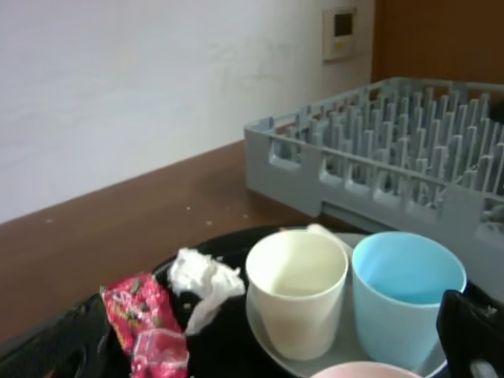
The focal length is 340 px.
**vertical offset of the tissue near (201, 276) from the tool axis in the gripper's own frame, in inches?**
The up/down move of the end effector in its own frame that lines it up with the tissue near (201, 276) is 6.5 inches down.

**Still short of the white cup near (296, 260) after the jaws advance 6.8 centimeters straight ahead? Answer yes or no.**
yes

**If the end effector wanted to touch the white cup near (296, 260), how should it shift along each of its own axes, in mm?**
The hand-frame displacement from the fingertips to the white cup near (296, 260) is 19 millimeters right, 110 millimeters down and 163 millimeters forward.

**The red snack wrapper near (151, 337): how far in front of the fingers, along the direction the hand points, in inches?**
5.5 inches in the pointing direction.

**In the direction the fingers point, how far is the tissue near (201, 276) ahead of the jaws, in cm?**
It's 20.8 centimeters.

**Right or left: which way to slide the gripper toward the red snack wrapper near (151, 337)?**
Easy: left.

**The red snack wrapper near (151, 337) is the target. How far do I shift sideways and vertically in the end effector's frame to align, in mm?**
The sideways and vertical offset from the gripper's axis to the red snack wrapper near (151, 337) is 107 millimeters left and 175 millimeters down.

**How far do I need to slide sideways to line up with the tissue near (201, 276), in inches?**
Best guess: 3.0 inches left.

